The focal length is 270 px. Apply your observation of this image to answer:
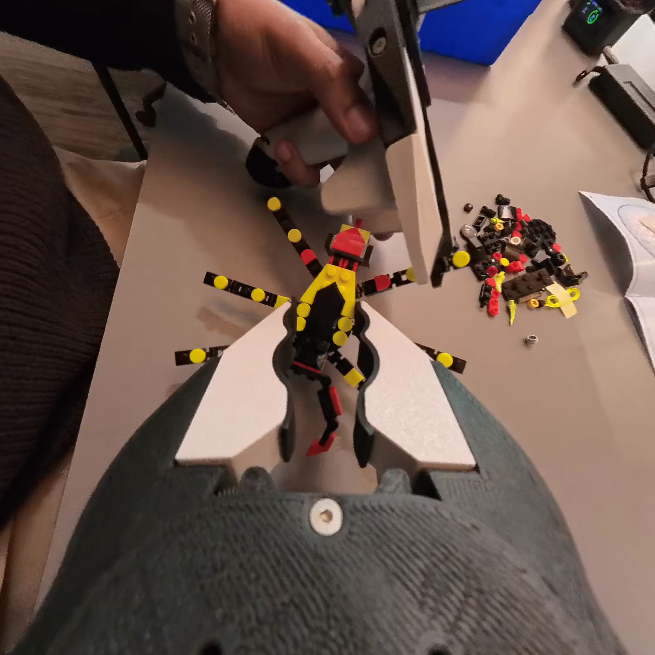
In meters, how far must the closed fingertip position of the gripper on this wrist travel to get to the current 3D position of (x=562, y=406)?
0.207

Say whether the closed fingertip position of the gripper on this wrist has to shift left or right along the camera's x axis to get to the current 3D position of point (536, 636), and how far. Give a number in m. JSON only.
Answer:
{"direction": "right", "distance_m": 0.029}

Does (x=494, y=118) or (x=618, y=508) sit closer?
(x=618, y=508)

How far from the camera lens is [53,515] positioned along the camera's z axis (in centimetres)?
14.4

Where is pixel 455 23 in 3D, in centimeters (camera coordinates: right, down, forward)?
(14.3, -33.8, 30.6)

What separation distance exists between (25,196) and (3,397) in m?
0.105

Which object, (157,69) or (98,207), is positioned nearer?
(157,69)

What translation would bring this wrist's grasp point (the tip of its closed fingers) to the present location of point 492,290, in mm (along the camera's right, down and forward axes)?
(140, -17, 81)

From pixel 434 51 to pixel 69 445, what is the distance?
0.518m

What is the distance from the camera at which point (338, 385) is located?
18.5 cm

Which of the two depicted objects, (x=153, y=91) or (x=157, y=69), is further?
(x=153, y=91)

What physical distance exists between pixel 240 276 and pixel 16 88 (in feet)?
5.179

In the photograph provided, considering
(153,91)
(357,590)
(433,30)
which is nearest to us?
(357,590)

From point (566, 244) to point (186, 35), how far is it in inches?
13.86

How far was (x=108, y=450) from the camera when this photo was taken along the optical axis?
149 millimetres

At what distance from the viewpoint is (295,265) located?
0.684 feet

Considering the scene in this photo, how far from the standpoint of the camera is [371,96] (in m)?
0.137

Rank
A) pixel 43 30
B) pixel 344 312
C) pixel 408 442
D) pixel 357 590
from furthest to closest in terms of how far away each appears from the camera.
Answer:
pixel 43 30
pixel 344 312
pixel 408 442
pixel 357 590

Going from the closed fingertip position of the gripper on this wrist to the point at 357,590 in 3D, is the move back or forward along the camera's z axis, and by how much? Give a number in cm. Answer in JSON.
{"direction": "back", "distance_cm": 11.1}

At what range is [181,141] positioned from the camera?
0.733 feet

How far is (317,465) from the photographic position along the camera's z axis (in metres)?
0.168

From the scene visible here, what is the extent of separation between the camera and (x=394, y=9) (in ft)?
0.373

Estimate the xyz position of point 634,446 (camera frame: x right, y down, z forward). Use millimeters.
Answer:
(240, 93, 215)

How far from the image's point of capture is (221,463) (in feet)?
0.206

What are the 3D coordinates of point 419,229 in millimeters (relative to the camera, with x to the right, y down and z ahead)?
(43, -46, 129)

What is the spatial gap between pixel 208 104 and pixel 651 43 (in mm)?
756

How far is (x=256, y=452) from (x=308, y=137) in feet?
0.593
